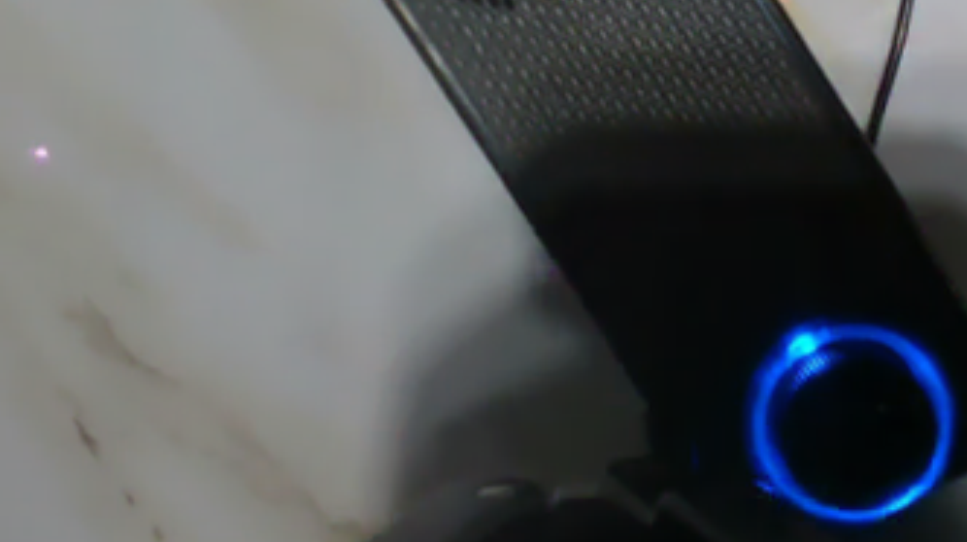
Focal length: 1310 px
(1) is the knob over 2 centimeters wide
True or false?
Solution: True
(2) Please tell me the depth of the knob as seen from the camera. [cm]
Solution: 23.4
